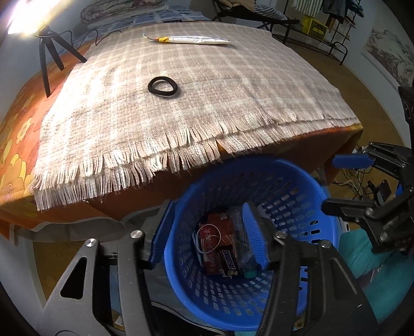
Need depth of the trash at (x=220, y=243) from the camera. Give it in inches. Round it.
13 in
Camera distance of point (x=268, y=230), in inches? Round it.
3 in
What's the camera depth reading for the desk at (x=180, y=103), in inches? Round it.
7 in
